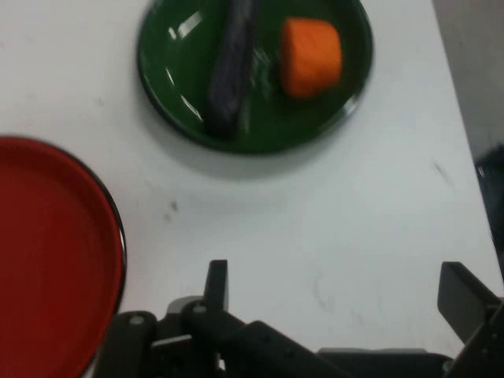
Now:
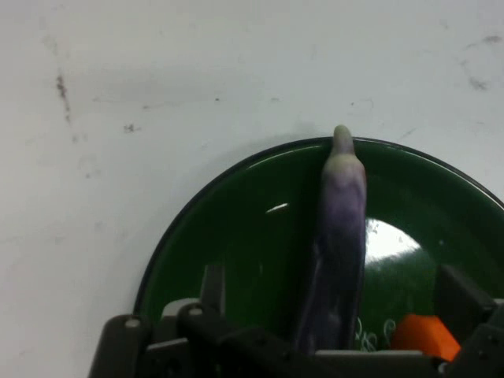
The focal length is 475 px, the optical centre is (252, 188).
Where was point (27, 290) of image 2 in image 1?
[72, 56]
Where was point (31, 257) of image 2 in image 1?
[72, 41]
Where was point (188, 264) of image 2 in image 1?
[163, 31]
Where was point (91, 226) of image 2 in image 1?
[104, 23]
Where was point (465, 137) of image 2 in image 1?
out of view
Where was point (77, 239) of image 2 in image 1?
[97, 30]
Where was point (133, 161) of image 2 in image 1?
out of view
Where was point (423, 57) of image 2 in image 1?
out of view
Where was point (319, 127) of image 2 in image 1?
out of view
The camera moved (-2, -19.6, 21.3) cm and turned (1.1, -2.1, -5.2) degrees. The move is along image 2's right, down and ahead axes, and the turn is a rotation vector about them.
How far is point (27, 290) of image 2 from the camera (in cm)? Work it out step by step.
Same point in image 1: (72, 56)
Lens distortion: small
With the camera's turn undone = (72, 56) rotated by (-1.1, 2.1, 5.2) degrees = (105, 53)
Disparity in y = 53 - 290 = -237 px
Pixels from centre = 53 - 188 = -135 px
Depth = (focal length * move down - pixels from centre * move ahead) / disparity = (475 * (-19.6) - (-135) * 21.3) / (-237) = (-9310 - (-2875.5)) / (-237) = -6434.5 / (-237) = 27.1 cm
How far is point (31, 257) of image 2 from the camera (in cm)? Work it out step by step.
Same point in image 1: (72, 41)
Lens distortion: small
With the camera's turn undone = (72, 41) rotated by (-1.1, 2.1, 5.2) degrees = (106, 38)
Disparity in y = 38 - 257 = -219 px
Pixels from centre = 38 - 188 = -150 px
Depth = (focal length * move down - pixels from centre * move ahead) / disparity = (475 * (-19.6) - (-150) * 21.3) / (-219) = (-9310 - (-3195)) / (-219) = -6115 / (-219) = 27.9 cm
